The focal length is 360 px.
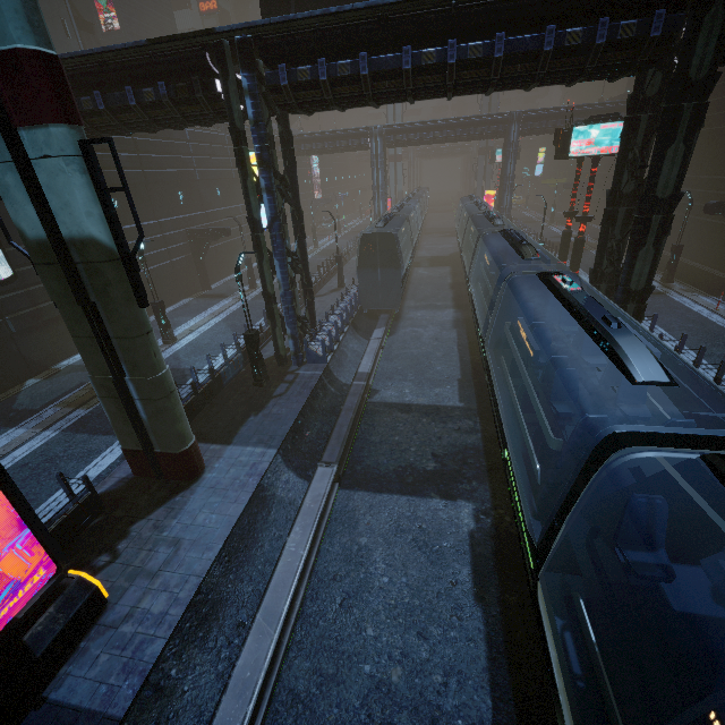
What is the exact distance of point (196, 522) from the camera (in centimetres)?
964

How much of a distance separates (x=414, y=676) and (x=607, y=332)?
766cm

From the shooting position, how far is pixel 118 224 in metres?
7.82

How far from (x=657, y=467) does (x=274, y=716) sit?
26.3 ft

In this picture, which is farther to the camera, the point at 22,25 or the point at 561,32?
the point at 561,32

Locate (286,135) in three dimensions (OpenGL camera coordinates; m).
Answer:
(-3.14, 9.33, -14.90)

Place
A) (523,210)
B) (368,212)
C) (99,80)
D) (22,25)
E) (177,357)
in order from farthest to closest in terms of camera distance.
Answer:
(368,212)
(523,210)
(177,357)
(99,80)
(22,25)

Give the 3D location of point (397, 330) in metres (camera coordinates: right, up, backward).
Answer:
(2.20, 2.06, -23.11)

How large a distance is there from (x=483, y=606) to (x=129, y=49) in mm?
19523

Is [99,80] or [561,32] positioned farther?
[99,80]

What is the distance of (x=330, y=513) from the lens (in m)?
10.8

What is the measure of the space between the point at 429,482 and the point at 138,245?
1031 cm

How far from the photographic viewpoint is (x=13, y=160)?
7.04 m

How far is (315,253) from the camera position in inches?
1666

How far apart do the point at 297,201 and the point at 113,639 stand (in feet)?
51.4

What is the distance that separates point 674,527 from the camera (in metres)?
5.33

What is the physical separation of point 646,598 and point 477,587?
5.18 m

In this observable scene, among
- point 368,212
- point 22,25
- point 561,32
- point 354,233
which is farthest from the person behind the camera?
point 368,212

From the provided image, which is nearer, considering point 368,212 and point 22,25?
point 22,25

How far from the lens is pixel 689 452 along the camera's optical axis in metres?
4.73

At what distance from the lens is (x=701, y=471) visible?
190 inches

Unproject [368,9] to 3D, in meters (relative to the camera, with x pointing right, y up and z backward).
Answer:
(0.18, 10.20, -10.48)

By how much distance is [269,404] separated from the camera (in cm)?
1445
